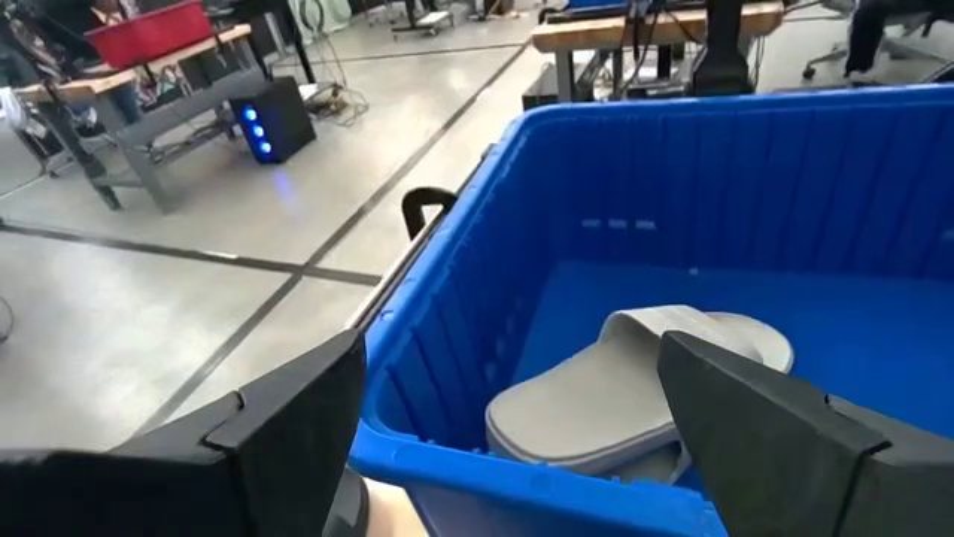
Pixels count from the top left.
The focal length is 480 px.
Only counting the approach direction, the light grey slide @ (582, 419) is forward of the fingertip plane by 172 millimeters.
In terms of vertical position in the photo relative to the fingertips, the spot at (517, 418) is further down.
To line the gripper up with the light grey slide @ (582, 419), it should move 57 millimeters to the right and 146 millimeters down.
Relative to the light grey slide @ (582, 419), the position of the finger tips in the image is higher.
